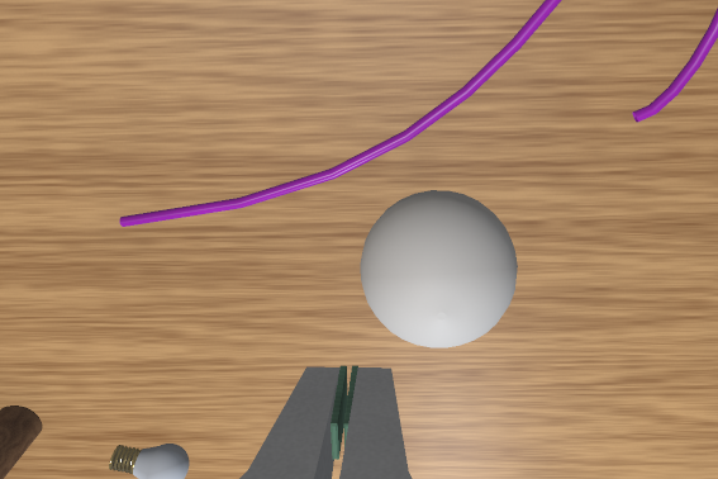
The lateral shift required before the jaws line up with the bulb is 11.3 cm to the left.
In the pointing direction, the distance still to close between the jaws and the ball is 6.0 cm.
The axial distance from the jaws to the bulb is 10.5 cm.
Relative to the end effector, the ball falls on the right.
Relative to the jaws, the side-to-side position of pixel x=132, y=197 is 10.0 cm to the left.
In the camera picture, the vertical way to aim at the bulb is down.
To line the gripper up with pixel x=412, y=90 in its own frame, it must move 3.8 cm up.
